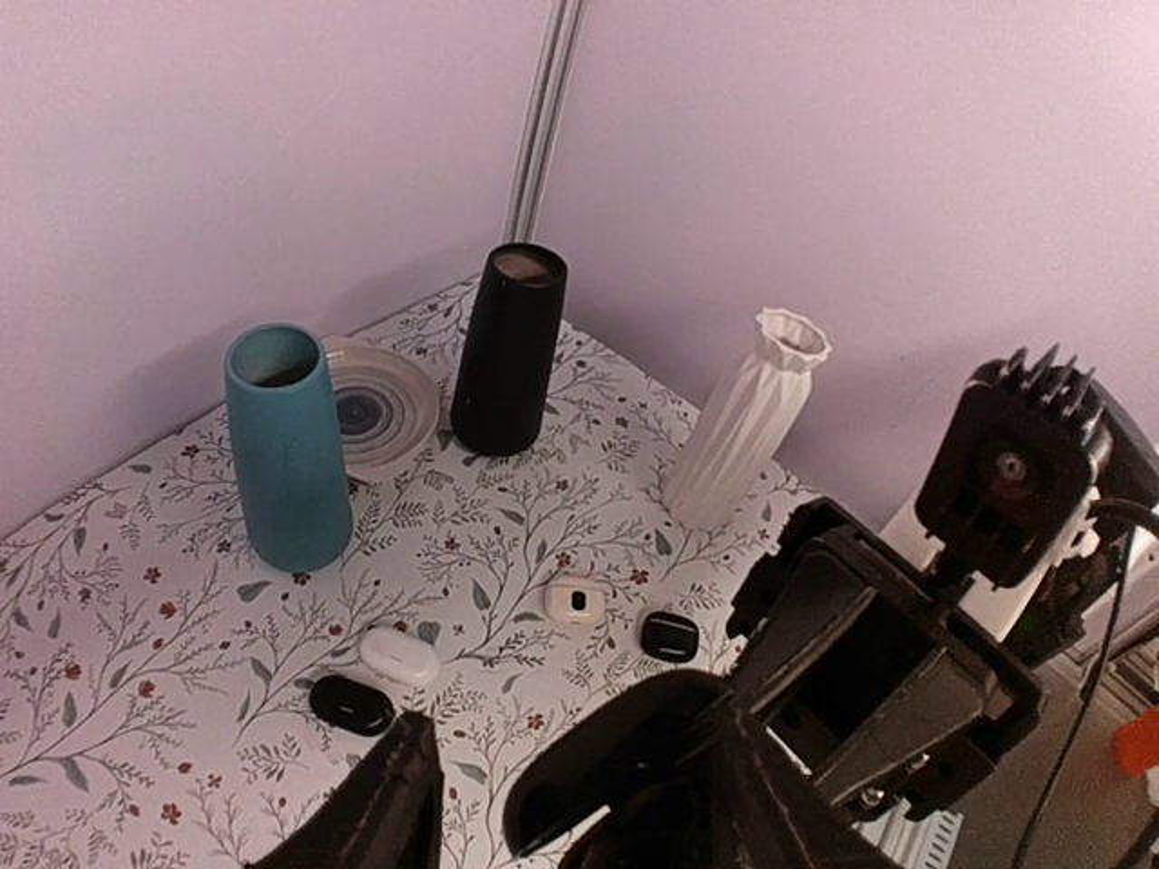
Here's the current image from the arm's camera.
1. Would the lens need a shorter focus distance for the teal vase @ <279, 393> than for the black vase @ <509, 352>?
yes
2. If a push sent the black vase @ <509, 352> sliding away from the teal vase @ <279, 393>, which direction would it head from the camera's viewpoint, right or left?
right
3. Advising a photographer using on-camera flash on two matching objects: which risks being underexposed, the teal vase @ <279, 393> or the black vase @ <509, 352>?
the black vase
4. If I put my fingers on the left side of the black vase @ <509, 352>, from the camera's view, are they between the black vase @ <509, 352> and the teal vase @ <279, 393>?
yes
